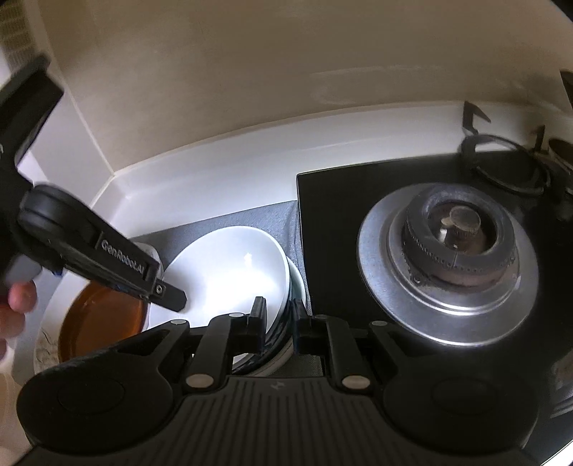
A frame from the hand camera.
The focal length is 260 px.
Work out how far the spot at pixel (159,51) is from the point at (501,161).
About 549 millimetres.
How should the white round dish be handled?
Grip its rim gently; avoid dropping it.
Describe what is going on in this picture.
A black gripper is at a white round dish on a grey counter, next to a black stovetop with a round gas burner and a reddish-brown round dish off to the left.
Camera distance of the spot at pixel (129,151)?
Looks like 426 millimetres.
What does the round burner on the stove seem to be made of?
It seems to be made of metal.
How far is the spot at pixel (277,276) away from the spot at pixel (163,224)?
My estimate is 276 millimetres.
Check whether the distance from the camera to the point at (501,161) is below 620 millimetres.
Yes
